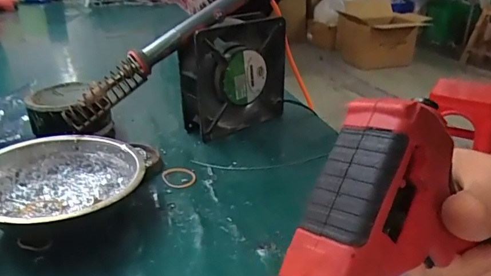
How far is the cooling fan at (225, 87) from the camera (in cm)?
46.3
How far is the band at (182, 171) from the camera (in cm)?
38.5
